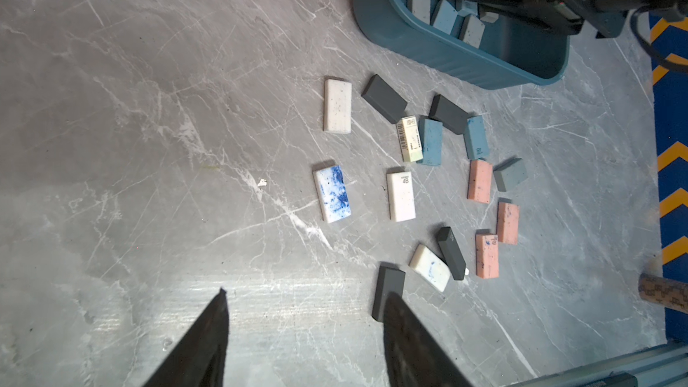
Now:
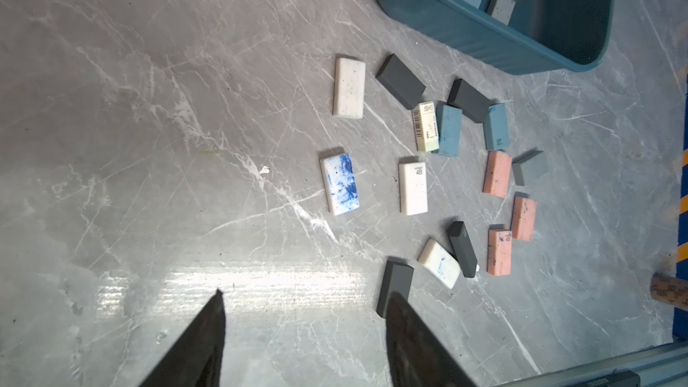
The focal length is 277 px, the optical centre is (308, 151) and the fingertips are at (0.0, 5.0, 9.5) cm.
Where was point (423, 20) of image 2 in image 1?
[401, 44]
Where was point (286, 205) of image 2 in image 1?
[283, 215]
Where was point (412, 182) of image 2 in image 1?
[399, 191]
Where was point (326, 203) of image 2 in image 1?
[320, 212]
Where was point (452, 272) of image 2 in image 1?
[442, 276]
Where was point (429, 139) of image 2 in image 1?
[413, 150]
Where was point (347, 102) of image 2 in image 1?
[335, 118]
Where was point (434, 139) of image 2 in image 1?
[418, 150]
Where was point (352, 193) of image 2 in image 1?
[344, 202]
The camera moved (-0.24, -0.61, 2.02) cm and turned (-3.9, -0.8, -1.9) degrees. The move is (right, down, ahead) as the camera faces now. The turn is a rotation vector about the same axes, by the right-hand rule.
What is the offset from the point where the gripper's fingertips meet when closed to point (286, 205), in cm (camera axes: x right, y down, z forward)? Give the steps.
Same point in image 1: (283, 215)
Lens distortion: small, but non-square pixels can throw off triangulation
Depth ≈ 22.0 cm
Right of the camera ≈ -1.8 cm
Down from the camera ≈ 4.0 cm
From the fingertips = (right, down, depth) − fingertips = (-1.8, 4.0, 22.0) − (0.0, 5.0, 9.5) = (-1.8, -1.0, 12.5) cm
Between the fingers? no
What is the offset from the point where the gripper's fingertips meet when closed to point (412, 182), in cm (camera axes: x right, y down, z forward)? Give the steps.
Same point in image 1: (399, 191)
Lens distortion: small
With the camera's turn undone = (399, 191) rotated by (3.9, 0.8, 1.9) degrees = (402, 175)
Shift in x = 402 − 412 = -10 px
Pixels from centre = 402 − 308 = 94 px
Depth = (focal length × move right − pixels from centre × move ahead) / shift = (277 × (-0.24) − 94 × 2.02) / (-10) = (-66.48 − 189.88) / (-10) = -256.36 / (-10) = 25.6 cm
Right of the camera ≈ 9.6 cm
Down from the camera ≈ 2.7 cm
From the fingertips = (right, down, depth) − fingertips = (9.6, 2.7, 25.6) − (0.0, 5.0, 9.5) = (9.6, -2.3, 16.1) cm
Between the fingers? no
